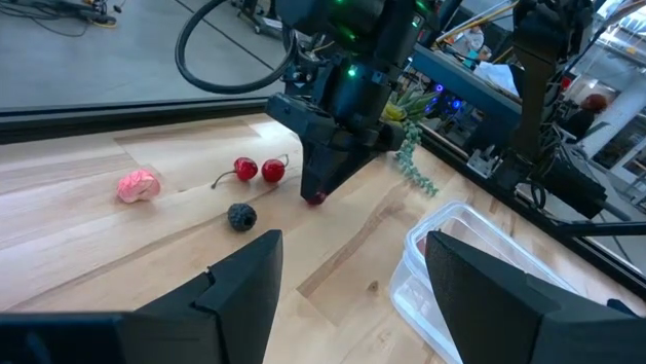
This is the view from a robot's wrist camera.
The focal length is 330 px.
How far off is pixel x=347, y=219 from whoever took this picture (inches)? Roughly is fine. 15 in
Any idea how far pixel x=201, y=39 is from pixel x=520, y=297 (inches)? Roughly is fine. 123 in
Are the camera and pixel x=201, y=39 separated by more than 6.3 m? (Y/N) N
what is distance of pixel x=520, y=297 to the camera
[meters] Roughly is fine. 0.06 m
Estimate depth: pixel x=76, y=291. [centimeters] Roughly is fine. 20 cm
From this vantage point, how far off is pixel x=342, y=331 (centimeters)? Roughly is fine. 26 cm
